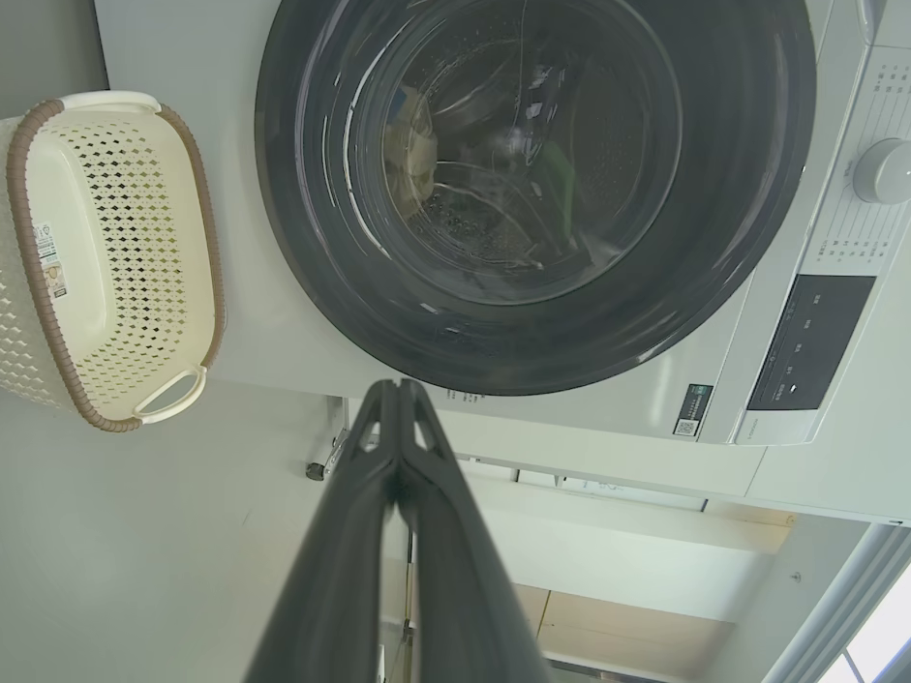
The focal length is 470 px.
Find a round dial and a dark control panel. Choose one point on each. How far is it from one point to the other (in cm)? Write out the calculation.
Round dial: pixel (887, 170), depth ~ 37.4 cm
Dark control panel: pixel (810, 341), depth ~ 44.5 cm
Difference across the image ~ 14.7 cm
Depth difference = 44.5 - 37.4 = 7.1 cm
Distance = sqrt(difference across the image**2 + depth difference**2) = sqrt(14.7**2 + 7.1**2) = 16.3 cm
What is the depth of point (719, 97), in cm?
36.7
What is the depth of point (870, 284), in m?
0.421
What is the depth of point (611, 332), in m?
0.442
